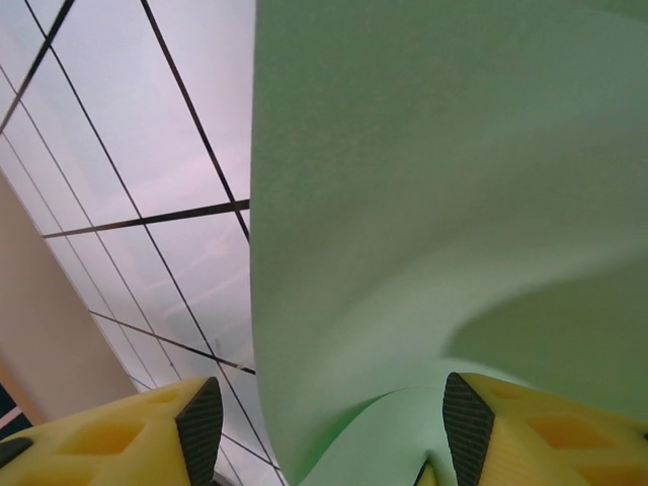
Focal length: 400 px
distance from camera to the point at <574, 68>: 2.7 in
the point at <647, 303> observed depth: 3.1 in
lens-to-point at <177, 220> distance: 8.0 in
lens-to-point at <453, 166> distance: 3.6 in
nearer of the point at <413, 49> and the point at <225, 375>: the point at <413, 49>
